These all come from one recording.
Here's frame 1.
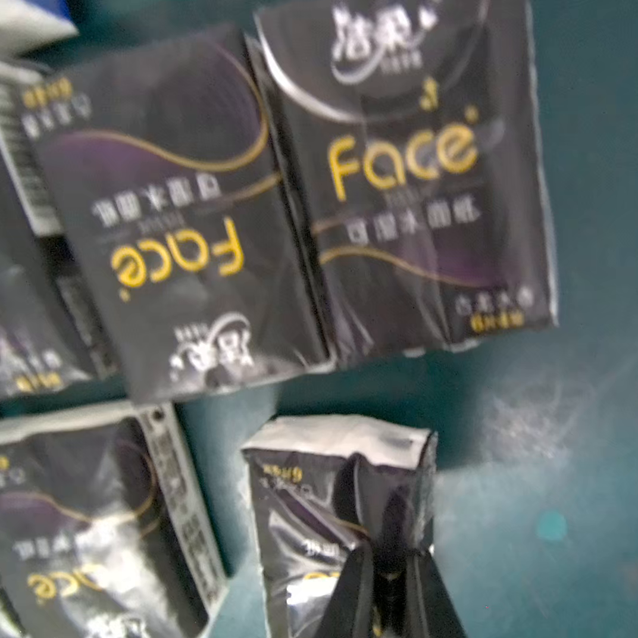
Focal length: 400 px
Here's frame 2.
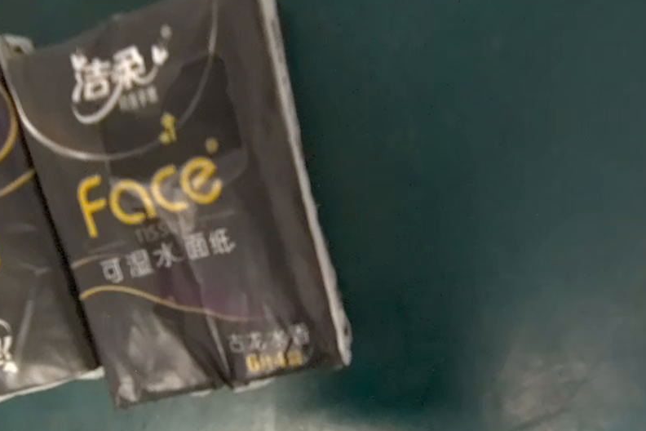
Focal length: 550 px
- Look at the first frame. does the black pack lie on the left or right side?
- left
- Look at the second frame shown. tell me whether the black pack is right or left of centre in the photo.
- left
